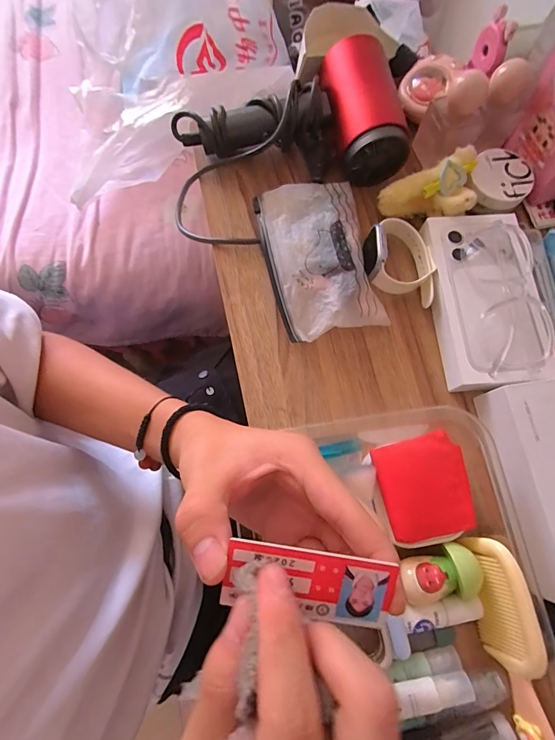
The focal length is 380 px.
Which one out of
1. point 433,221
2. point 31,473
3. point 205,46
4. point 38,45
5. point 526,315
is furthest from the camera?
point 38,45

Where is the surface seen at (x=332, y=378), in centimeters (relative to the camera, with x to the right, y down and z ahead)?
(5.1, 0.8, 35.3)

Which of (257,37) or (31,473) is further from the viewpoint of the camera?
(257,37)

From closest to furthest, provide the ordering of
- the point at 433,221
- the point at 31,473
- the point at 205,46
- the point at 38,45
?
the point at 31,473, the point at 433,221, the point at 205,46, the point at 38,45

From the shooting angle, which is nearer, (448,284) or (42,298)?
(448,284)

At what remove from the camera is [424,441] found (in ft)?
0.987

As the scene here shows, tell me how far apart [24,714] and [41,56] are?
974 mm

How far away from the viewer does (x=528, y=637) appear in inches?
10.01

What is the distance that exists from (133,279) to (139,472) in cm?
32.9

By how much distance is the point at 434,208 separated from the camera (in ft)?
1.250

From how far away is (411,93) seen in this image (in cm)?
42.4

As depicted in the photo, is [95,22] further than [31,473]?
Yes

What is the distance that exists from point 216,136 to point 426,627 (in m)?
0.480

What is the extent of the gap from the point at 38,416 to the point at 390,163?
15.96 inches

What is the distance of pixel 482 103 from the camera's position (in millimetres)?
355

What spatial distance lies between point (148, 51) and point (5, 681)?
0.690 meters

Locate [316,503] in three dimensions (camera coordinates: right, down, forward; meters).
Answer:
(0.019, 0.065, 0.182)

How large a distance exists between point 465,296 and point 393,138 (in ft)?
0.530

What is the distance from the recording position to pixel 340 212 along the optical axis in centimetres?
37.1

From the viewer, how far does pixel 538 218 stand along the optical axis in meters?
0.406

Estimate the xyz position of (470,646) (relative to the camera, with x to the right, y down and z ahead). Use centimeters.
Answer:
(15.1, 21.6, 29.4)

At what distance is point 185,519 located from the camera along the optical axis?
0.525 ft

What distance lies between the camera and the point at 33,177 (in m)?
0.624
